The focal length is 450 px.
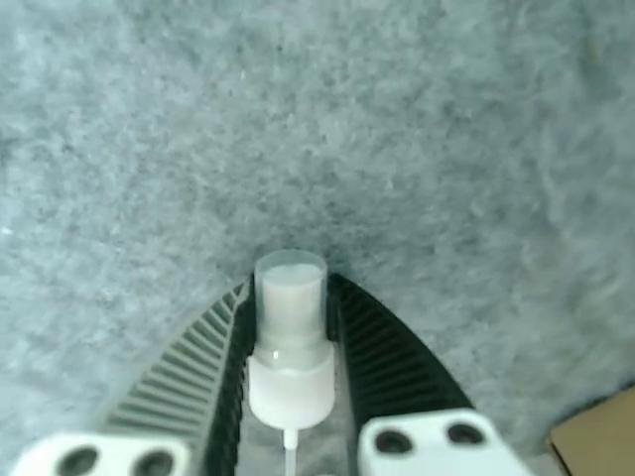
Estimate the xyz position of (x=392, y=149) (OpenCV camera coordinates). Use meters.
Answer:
(0.018, -0.021, 0.104)

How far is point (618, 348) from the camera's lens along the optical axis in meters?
0.133

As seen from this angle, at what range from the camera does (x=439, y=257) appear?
0.119 m

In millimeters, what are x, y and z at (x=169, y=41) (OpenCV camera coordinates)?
(-31, -42, 94)

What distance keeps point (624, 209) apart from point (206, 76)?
10.4 centimetres

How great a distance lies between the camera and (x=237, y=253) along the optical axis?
0.395ft

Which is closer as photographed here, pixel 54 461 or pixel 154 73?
pixel 54 461

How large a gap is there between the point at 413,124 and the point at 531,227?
0.042 metres

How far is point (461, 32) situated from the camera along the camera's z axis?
0.092 m

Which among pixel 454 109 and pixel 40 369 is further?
pixel 40 369

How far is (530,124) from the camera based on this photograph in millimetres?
101

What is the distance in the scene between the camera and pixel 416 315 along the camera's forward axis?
0.129 metres

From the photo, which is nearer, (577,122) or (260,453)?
(577,122)

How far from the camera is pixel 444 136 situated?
0.102 m

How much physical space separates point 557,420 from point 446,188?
0.317 ft

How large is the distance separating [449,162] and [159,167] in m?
0.070

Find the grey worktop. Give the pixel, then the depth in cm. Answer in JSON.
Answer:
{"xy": [417, 119], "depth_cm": 10.1}

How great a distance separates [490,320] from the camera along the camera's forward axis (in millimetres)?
129
